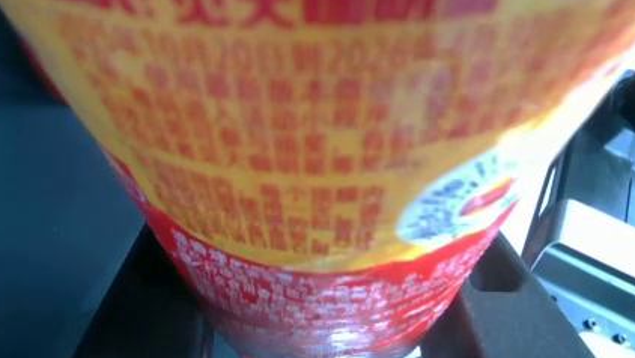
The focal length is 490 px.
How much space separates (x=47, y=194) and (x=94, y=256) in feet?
0.165

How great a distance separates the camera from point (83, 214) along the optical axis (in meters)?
0.276

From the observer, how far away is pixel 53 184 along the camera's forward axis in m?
0.282

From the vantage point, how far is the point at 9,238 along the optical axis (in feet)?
0.862

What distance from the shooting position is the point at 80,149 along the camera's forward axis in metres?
0.296

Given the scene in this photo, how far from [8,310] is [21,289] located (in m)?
0.012

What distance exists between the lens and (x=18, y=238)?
0.264m

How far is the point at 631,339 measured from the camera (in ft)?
1.247

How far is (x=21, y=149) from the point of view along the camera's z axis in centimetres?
28.7

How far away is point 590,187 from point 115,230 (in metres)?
0.372

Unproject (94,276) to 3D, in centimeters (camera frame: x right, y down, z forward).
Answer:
(-12.2, 5.3, 26.1)

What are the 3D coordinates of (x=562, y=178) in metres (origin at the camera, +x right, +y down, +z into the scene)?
(0.202, -0.001, 0.430)

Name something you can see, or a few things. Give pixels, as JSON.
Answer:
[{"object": "can", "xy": [313, 115]}]

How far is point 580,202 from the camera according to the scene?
41.7 centimetres

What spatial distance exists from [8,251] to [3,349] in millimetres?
53
